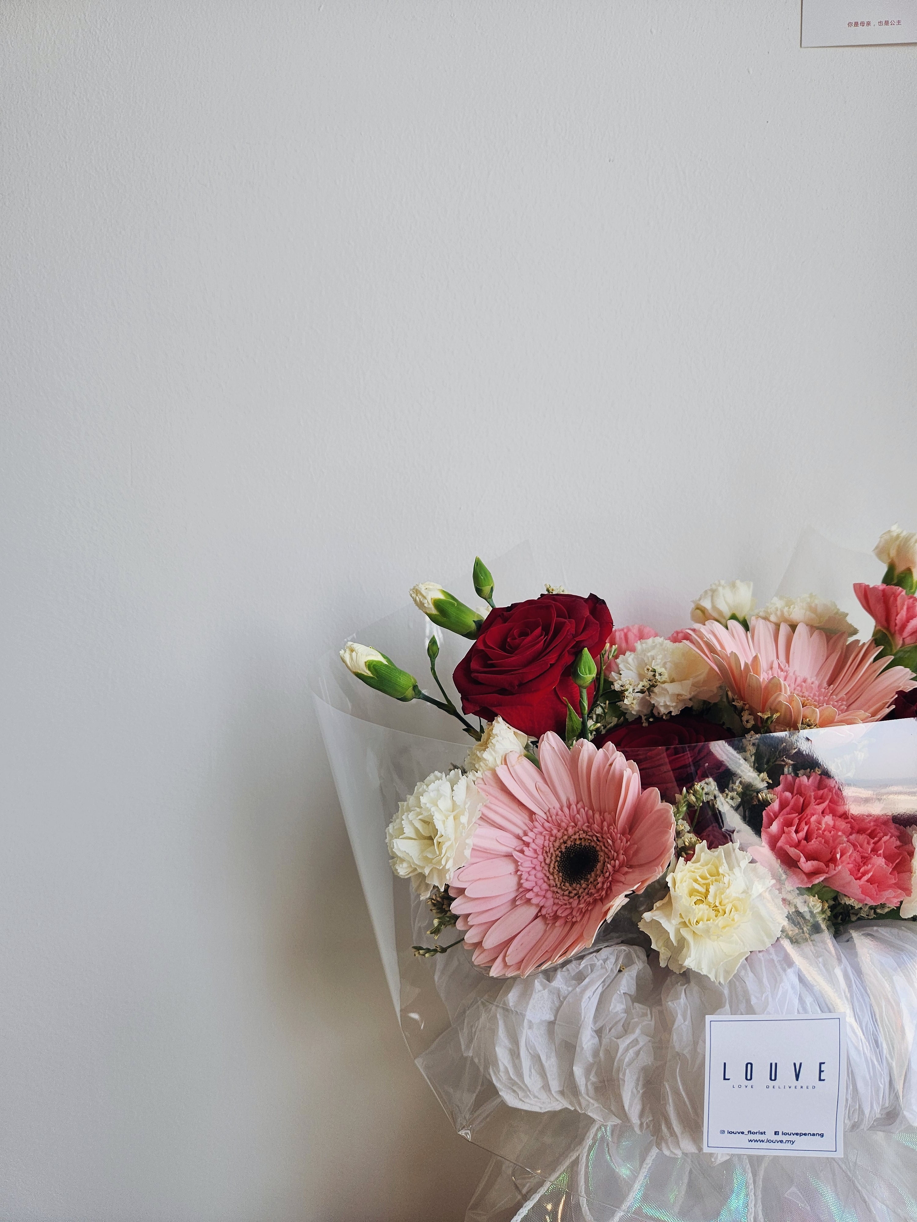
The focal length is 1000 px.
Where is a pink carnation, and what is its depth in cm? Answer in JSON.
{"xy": [807, 828], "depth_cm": 41.6}
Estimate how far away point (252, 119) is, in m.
0.600
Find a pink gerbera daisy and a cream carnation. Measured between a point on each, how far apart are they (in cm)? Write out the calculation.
Pink gerbera daisy: pixel (557, 853), depth ≈ 43.6 cm
Cream carnation: pixel (714, 913), depth ≈ 39.5 cm
Difference across the image ≈ 6.0 cm
Depth difference = 43.6 − 39.5 = 4.1 cm
Total distance = √(difference across the image² + depth difference²) = √(6.0² + 4.1²) = 7.3 cm
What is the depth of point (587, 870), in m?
0.428
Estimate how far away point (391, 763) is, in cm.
49.2
